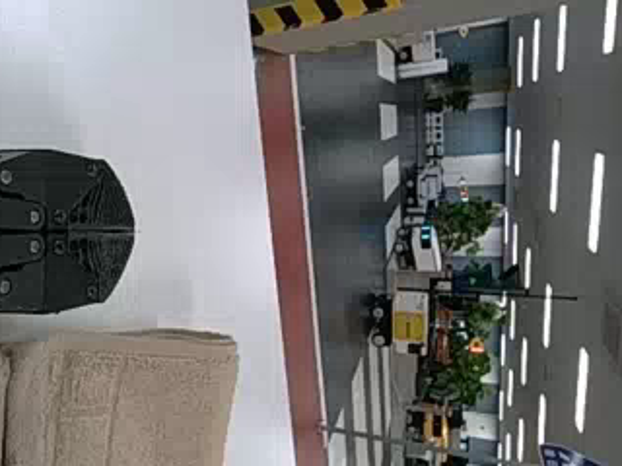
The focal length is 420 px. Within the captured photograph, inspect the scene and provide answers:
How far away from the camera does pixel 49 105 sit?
8.16 inches

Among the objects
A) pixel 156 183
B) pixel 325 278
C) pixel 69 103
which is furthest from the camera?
pixel 325 278

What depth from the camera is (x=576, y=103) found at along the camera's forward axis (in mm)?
6451

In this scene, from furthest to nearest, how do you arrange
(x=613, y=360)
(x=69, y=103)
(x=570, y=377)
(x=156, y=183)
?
(x=570, y=377) > (x=613, y=360) > (x=156, y=183) > (x=69, y=103)

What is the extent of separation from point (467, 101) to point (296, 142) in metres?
11.427

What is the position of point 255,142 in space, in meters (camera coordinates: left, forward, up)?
(0.057, 0.424, 0.092)

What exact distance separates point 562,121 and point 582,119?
1.020 metres

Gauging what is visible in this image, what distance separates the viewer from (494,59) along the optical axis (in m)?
12.483

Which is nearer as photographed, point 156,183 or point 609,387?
point 156,183

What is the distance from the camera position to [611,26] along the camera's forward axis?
5080mm

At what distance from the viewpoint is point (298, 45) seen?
7.976 feet

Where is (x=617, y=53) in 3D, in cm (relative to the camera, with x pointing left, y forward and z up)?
(-338.7, 494.8, 200.4)

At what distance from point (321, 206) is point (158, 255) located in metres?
3.317

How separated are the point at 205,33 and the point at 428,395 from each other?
1065.6 centimetres

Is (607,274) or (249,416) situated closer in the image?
(249,416)

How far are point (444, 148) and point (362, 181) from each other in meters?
9.290

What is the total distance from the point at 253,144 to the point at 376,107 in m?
5.863

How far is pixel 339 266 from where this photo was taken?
4.118 m

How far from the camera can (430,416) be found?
7886mm

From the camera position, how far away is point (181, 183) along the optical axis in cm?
31.4

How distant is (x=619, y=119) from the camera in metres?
4.867

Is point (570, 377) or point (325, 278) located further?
point (570, 377)

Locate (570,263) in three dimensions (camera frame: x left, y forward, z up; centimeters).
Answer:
(-392.5, 672.6, -45.8)
